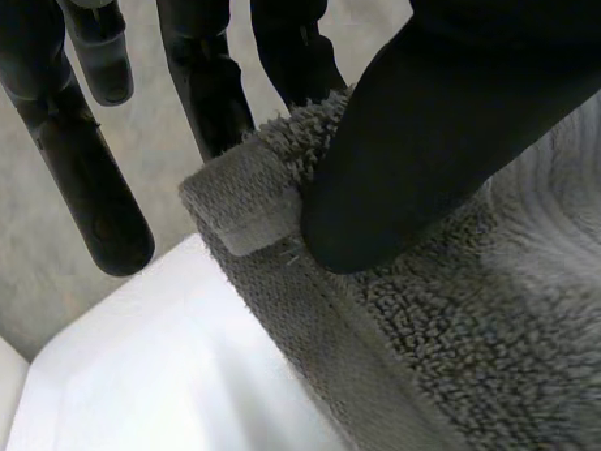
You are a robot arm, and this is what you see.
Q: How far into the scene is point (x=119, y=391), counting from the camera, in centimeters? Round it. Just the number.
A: 41
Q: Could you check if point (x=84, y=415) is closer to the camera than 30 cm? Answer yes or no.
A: No
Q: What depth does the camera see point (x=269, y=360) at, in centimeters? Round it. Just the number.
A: 33
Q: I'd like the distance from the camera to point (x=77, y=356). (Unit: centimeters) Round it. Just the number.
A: 52
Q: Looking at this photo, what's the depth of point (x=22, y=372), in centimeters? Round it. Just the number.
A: 57
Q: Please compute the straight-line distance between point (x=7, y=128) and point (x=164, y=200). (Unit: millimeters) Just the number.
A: 190
